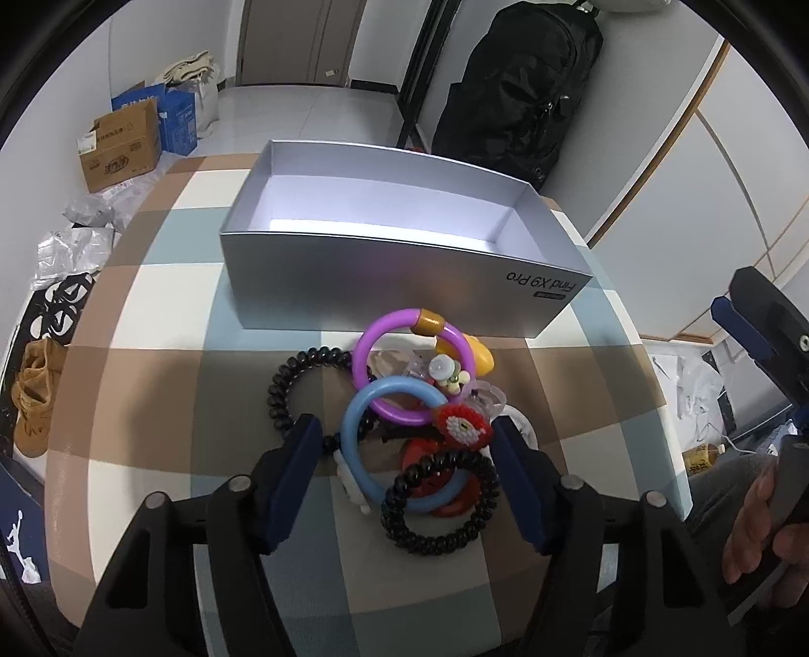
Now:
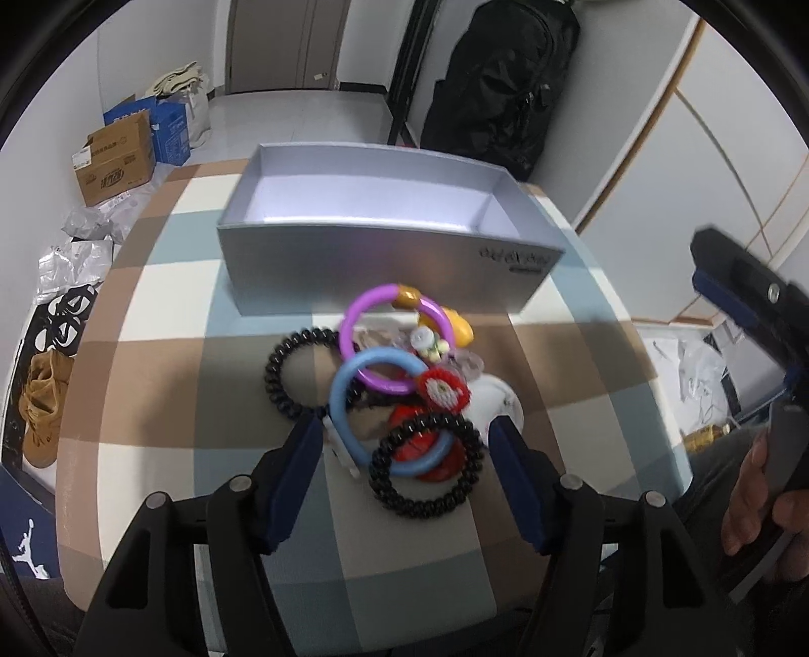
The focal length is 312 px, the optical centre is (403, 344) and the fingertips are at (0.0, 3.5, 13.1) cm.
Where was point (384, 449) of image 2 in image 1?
[399, 488]
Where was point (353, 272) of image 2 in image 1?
[364, 286]
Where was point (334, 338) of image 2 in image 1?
[345, 360]
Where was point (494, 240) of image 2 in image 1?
[520, 263]
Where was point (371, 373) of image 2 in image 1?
[385, 402]
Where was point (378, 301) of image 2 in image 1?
[397, 325]
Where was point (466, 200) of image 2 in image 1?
[485, 213]
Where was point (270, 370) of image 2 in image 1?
[274, 393]
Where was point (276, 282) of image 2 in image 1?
[285, 295]
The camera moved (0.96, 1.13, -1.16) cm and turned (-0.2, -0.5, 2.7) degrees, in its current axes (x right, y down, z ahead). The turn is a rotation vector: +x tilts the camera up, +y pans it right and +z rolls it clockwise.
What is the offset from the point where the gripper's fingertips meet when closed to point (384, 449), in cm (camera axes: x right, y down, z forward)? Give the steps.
Match in image 1: (399, 488)
Lens distortion: too large to triangulate
Depth by eye ≈ 11.9 cm
Right of the camera ≈ -0.8 cm
Down from the camera ≈ 4.2 cm
Offset = (right, down, depth) - fingertips = (-0.8, 4.2, 11.9) - (0.0, 3.5, 13.1) = (-0.8, 0.7, -1.2) cm
If I closed now, would that point be between the fingertips? yes
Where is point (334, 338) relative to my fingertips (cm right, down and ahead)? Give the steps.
Match in image 1: (345, 360)
Lens distortion: small
Corrected for the turn = (345, 360) rotated by (0.2, 0.5, -2.7) degrees = (349, 362)
Disparity in y = 362 - 338 = 24 px
Pixels from centre = 362 - 344 = 18 px
Depth = (focal length × move down - pixels from centre × move ahead) / disparity = (312 × 1.13 - 18 × (-1.16)) / 24 = (352.56 - (-20.88)) / 24 = 373.44 / 24 = 15.6 cm
Right of the camera = (x - centre x) × depth / focal length = (334 - 403) × 15.6 / 312 = -3.4 cm
Down from the camera = (y - centre y) × depth / focal length = (338 - 344) × 15.6 / 312 = -0.3 cm
Offset = (right, down, depth) - fingertips = (-3.4, -0.3, 15.6) - (0.0, 3.5, 13.1) = (-3.4, -3.8, 2.5) cm
If I closed now, would that point be between the fingertips? no
